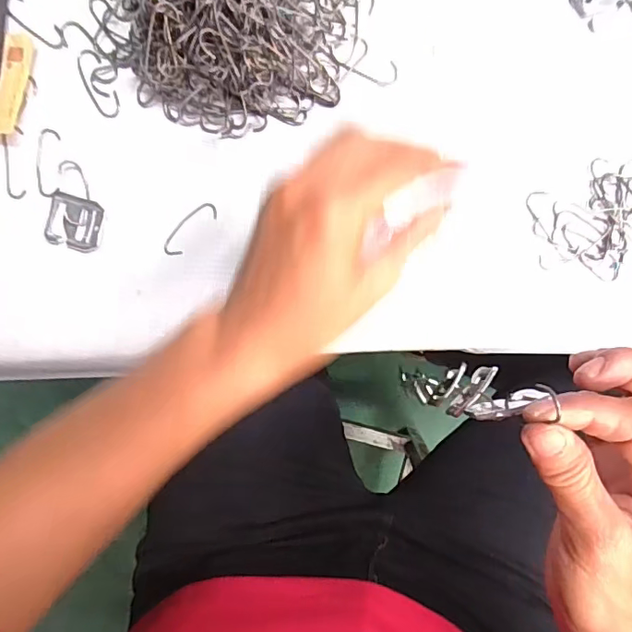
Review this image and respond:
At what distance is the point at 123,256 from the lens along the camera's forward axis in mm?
332

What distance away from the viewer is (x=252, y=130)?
0.334 m

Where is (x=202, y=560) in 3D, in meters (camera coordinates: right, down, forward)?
(-0.080, 0.174, 0.356)

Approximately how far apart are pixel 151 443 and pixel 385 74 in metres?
0.260

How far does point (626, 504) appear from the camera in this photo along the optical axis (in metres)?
0.179

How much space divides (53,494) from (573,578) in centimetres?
21.2

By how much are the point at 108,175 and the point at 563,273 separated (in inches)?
11.40

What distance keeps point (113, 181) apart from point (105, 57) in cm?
7.4

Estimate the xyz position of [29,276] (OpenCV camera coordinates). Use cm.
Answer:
(-17.0, -2.1, 33.3)

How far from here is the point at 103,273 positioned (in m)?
0.332

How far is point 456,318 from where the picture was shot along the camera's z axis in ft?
1.061

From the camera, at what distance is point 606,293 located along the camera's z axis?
319 mm

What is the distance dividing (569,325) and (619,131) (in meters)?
0.126

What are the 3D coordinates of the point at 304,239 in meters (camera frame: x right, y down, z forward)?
(-0.004, -0.028, 0.201)

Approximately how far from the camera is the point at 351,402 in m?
1.075

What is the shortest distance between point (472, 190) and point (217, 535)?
294mm

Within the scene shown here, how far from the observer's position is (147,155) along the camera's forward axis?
1.112 feet

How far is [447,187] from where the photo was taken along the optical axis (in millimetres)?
222
